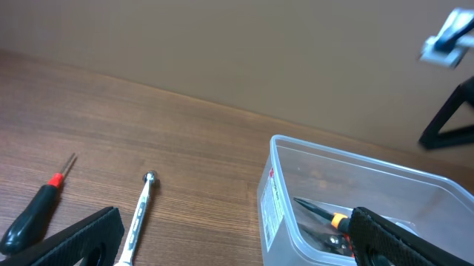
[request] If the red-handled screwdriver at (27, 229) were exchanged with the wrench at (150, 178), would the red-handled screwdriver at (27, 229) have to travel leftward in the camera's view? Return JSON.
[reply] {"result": "no"}
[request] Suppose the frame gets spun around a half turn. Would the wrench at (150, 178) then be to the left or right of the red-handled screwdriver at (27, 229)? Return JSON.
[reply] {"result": "left"}
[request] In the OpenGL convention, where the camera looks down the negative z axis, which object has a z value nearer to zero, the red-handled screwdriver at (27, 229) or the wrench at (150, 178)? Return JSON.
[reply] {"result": "the red-handled screwdriver"}
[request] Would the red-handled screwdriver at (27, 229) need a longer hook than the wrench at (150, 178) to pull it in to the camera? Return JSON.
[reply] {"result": "no"}
